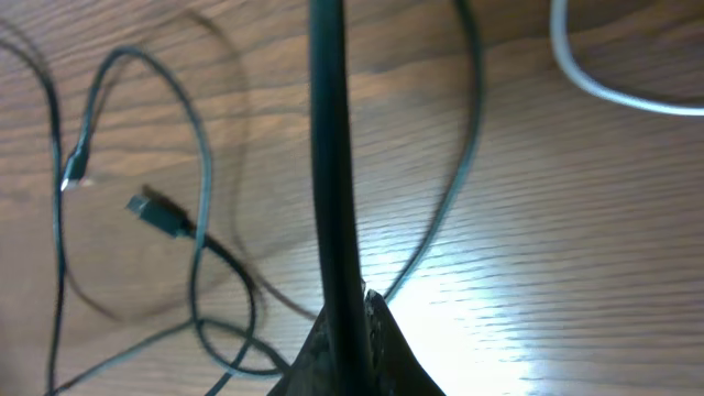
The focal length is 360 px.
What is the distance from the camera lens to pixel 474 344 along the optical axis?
0.644ft

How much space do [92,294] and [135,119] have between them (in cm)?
14.6

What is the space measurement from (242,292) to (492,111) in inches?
7.28

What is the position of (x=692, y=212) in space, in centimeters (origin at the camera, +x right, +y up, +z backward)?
(15.3, -0.7, -15.8)

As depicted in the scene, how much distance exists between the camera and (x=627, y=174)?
162mm

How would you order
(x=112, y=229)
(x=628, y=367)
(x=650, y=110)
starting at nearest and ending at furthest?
(x=650, y=110)
(x=628, y=367)
(x=112, y=229)

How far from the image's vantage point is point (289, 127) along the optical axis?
205mm

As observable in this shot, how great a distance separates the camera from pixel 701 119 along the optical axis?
0.496ft

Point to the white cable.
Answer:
[590,85]

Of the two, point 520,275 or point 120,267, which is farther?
point 120,267

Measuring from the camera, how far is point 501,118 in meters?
0.17

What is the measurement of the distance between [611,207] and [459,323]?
9.5 cm

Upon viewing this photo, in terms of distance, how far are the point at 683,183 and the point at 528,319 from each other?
0.09m

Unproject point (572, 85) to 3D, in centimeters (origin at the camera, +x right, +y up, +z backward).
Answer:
(10.3, 5.1, -16.2)

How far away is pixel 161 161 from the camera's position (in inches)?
9.24

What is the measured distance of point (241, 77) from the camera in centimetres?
20.8

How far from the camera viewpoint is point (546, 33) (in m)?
0.16
